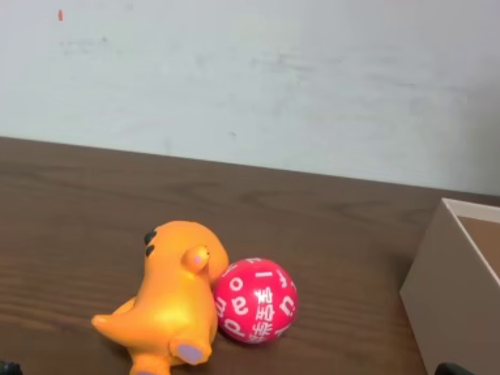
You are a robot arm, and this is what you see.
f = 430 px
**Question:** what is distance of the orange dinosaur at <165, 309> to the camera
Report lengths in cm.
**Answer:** roughly 25.8 cm

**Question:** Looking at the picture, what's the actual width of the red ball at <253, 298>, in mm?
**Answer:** roughly 56 mm

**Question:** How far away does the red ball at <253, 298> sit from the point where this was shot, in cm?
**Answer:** roughly 29.1 cm

